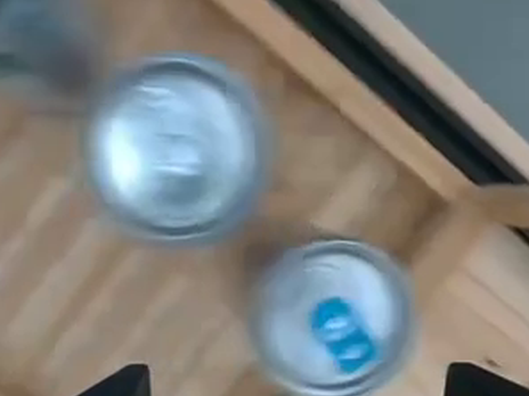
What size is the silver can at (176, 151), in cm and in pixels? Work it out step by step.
Real size ≈ 5.8 cm
Edges: (176, 54), (176, 243)
Size in the image = 243 - 54 = 189 px
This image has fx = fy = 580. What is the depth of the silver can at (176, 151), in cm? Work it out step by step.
Depth = focal length · real size / size in the image = 580 · 5.8 / 189 = 17.8 cm
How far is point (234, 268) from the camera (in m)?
0.312
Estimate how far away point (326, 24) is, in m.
0.288
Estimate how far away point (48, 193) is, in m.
0.299
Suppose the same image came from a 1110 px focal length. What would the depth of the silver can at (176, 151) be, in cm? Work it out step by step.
Depth = focal length · real size / size in the image = 1110 · 5.8 / 189 = 34.1 cm
